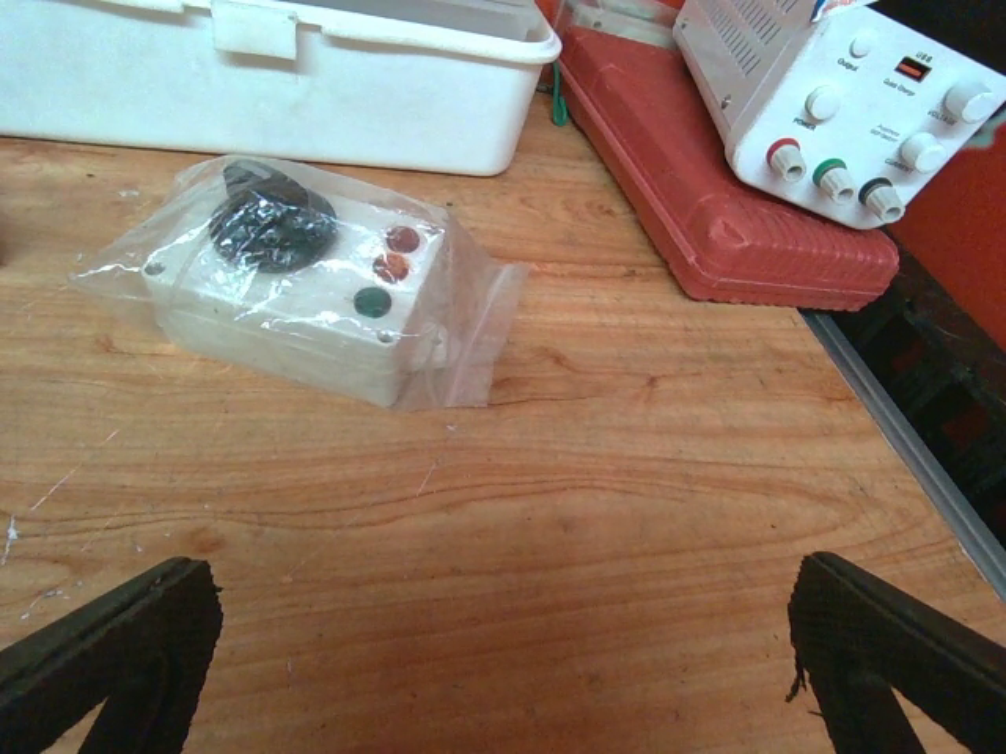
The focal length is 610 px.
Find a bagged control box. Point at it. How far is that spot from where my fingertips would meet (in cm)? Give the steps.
Where the fingertips would meet: at (503, 584), depth ≈ 9.6 cm
Bagged control box: at (301, 283), depth ≈ 18.6 cm
Forward = object depth − fingertip depth = 18.6 − 9.6 = 9.0 cm
Right of the fingertips ≈ -6.1 cm
Down from the fingertips ≈ -6.1 cm
Total distance = √(forward² + right² + down²) = √(9.0² + (-6.1)² + (-6.1)²) = 12.5 cm
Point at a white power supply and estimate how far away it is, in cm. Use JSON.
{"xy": [833, 95], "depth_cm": 24.9}
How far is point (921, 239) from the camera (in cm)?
34.2
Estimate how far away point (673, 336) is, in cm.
27.3
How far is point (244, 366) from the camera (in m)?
0.21
